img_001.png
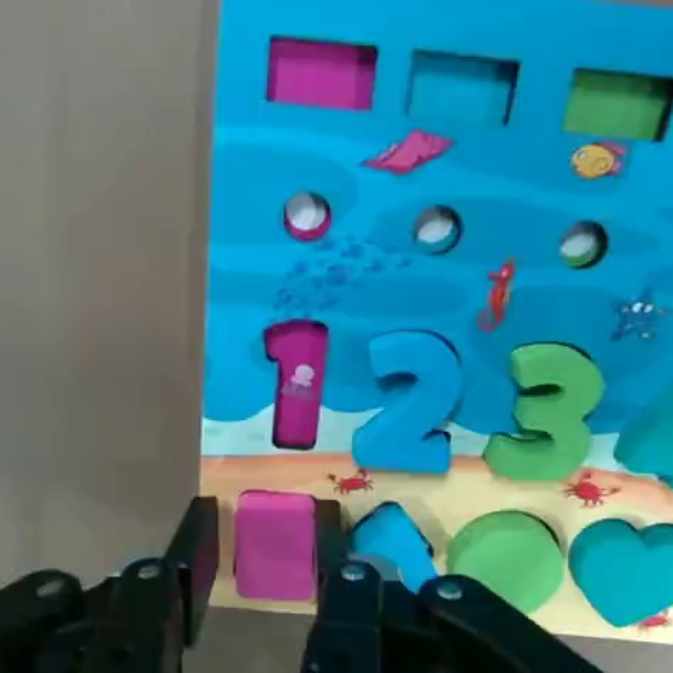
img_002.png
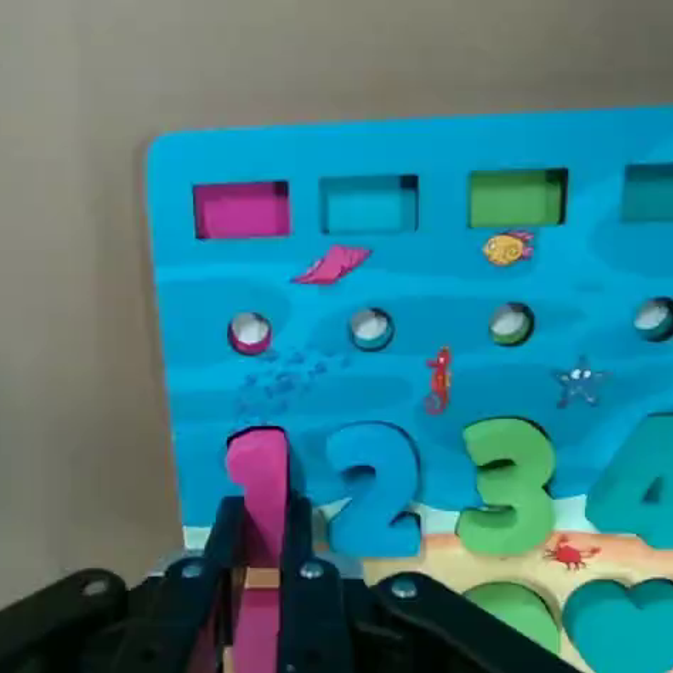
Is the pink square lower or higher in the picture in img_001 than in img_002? higher
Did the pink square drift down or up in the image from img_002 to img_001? up
